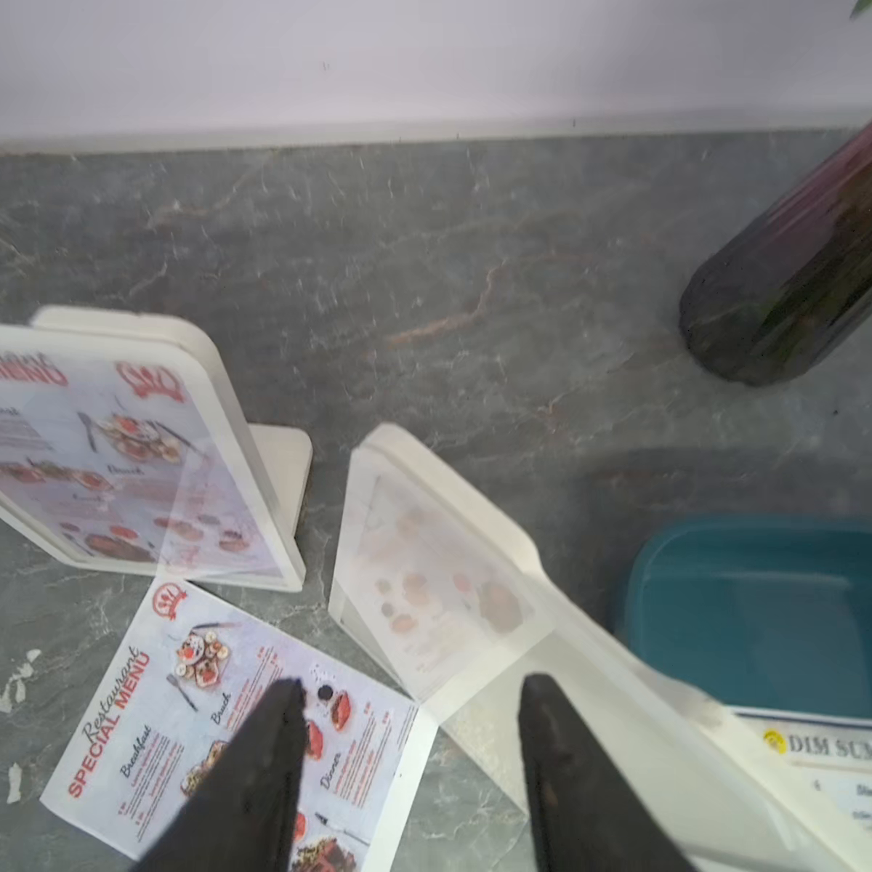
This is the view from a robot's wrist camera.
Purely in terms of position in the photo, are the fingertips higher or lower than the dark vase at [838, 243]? lower
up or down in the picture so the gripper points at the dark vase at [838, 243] up
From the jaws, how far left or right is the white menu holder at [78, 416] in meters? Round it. left by 0.13m
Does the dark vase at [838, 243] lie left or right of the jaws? right
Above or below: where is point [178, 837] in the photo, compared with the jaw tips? below
